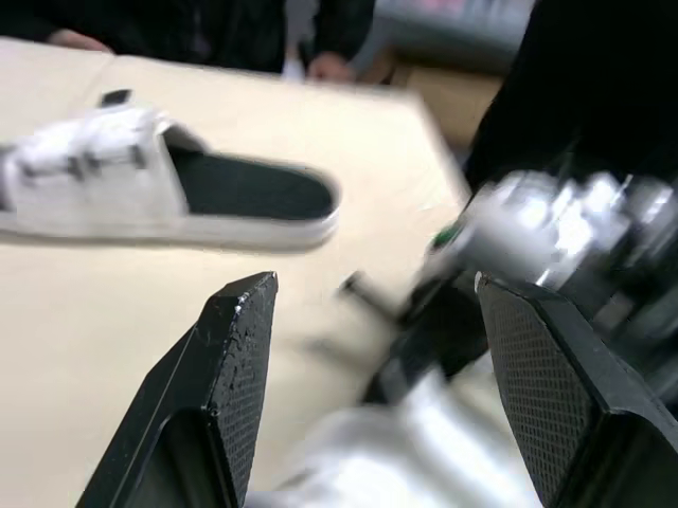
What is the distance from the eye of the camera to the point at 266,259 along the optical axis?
0.310 meters

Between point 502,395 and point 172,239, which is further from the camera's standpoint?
point 172,239

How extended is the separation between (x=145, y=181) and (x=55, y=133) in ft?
0.245

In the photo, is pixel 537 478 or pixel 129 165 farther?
pixel 129 165

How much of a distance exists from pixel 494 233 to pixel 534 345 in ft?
0.302

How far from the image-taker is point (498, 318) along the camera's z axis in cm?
9.4

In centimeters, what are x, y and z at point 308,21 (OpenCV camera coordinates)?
(-6.7, -49.2, 87.4)

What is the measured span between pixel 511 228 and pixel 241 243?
19.8 centimetres

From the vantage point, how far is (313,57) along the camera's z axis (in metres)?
0.878

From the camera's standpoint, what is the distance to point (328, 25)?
85.0 cm

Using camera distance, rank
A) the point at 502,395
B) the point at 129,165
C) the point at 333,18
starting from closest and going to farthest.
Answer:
1. the point at 502,395
2. the point at 129,165
3. the point at 333,18

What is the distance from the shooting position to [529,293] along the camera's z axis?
8.2cm

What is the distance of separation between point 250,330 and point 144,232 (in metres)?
0.235

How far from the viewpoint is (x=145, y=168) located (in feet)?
0.857

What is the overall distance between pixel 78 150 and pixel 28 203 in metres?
0.047

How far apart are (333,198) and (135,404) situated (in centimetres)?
28.5

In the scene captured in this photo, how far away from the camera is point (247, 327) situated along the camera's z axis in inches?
3.04

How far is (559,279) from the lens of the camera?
15.8 centimetres

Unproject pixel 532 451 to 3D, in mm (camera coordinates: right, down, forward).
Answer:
(36, 37, 77)

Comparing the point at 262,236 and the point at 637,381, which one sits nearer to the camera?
the point at 637,381

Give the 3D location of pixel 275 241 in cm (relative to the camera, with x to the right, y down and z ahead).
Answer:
(-4.7, -1.0, 30.5)

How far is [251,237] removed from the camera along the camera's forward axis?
0.981 feet

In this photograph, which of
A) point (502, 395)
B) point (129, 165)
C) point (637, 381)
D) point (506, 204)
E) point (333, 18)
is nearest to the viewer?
point (637, 381)
